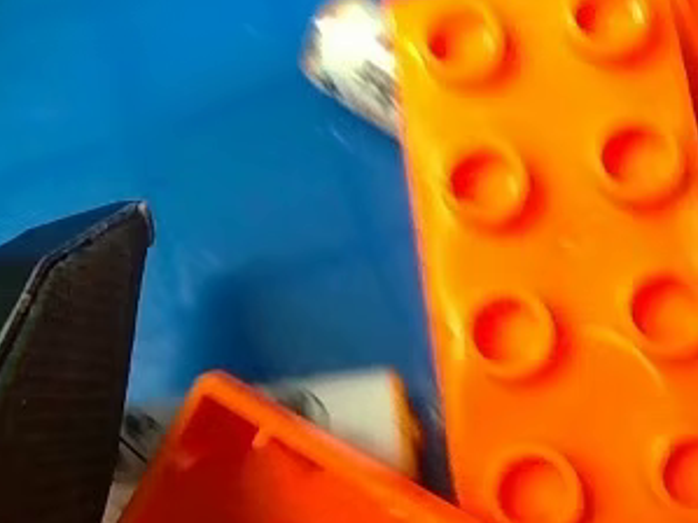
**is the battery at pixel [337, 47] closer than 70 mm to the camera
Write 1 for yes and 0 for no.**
0

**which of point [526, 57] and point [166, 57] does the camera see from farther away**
Point [166, 57].

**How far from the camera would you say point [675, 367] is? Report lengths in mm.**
Around 93 mm.

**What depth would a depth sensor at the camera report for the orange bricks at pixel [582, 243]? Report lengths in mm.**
Around 96 mm.

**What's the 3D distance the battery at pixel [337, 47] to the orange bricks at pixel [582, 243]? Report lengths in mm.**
Around 41 mm.

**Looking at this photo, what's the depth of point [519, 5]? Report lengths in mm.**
Around 101 mm.

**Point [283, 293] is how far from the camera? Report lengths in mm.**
Around 112 mm.

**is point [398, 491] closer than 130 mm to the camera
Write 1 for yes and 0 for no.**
1

